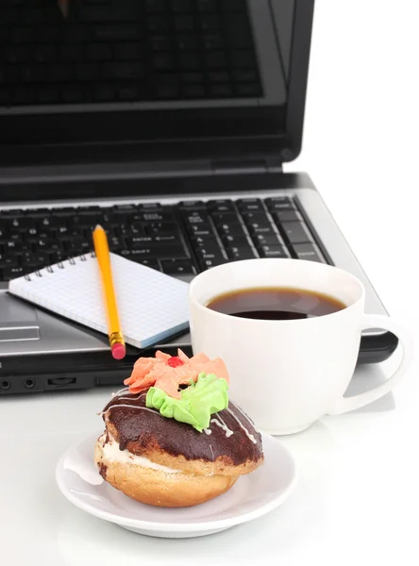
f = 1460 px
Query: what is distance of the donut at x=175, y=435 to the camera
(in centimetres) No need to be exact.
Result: Its depth is about 83 cm.
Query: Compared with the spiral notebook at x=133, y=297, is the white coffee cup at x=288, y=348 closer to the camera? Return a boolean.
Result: true
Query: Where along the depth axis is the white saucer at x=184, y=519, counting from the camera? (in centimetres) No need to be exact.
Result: That's 83 cm.
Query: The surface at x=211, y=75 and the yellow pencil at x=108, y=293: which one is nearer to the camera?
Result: The yellow pencil at x=108, y=293, I think.
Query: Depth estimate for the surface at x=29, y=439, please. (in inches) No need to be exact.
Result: I'd estimate 37 in.
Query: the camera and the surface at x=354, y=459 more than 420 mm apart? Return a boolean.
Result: true
